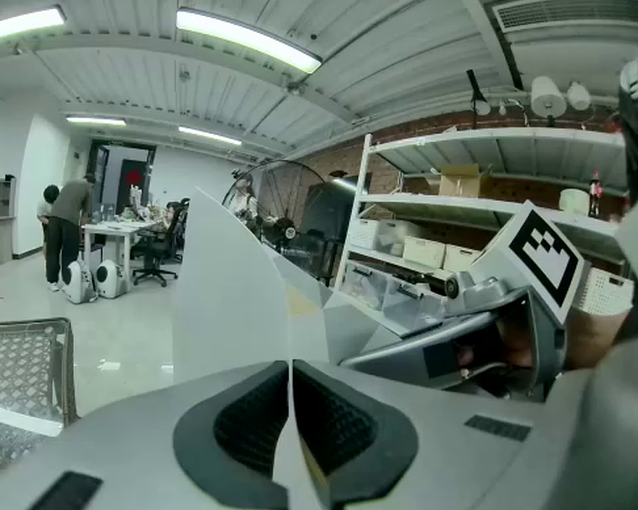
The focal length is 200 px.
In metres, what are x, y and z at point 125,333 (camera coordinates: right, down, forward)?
(-1.581, 0.662, 1.103)

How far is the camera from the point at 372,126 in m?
2.243

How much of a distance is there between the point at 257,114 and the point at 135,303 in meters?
3.344

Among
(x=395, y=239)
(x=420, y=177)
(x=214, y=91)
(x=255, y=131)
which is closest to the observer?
(x=395, y=239)

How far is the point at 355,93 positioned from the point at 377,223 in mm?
1891

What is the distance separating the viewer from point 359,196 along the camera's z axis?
63.83 inches

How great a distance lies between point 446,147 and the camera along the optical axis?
1.167m

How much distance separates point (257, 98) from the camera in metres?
2.400

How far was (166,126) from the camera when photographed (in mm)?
2986

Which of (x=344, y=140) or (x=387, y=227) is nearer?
(x=387, y=227)

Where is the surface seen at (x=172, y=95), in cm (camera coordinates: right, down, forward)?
(-215.4, -256.4, 207.7)

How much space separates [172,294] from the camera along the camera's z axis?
6.740 ft

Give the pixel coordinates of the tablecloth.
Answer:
(244, 304)

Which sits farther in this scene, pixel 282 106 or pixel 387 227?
pixel 282 106

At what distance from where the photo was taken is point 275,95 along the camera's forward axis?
2.303 m

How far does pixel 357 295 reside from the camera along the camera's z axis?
5.295 ft

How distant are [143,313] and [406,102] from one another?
3.664m

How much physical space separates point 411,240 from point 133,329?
7.470 ft
